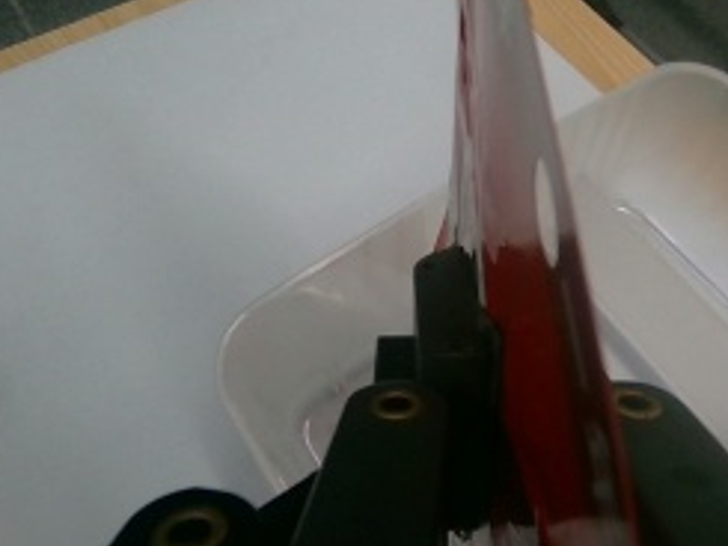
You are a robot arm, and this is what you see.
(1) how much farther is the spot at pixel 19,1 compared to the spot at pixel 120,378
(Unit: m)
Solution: 1.038
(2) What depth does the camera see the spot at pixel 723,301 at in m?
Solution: 0.293
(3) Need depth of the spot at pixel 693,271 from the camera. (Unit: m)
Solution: 0.301
